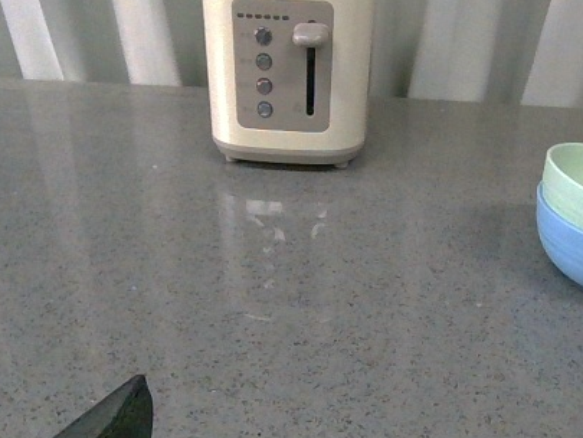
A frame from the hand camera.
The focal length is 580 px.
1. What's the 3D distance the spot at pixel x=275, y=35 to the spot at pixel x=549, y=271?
29.1 centimeters
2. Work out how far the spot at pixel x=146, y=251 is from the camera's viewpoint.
43.4 centimeters
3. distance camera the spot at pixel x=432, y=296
37.7 centimeters
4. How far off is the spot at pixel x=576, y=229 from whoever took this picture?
34.3 centimeters
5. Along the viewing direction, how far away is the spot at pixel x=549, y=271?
40.1 centimeters
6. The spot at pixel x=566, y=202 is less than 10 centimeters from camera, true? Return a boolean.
False
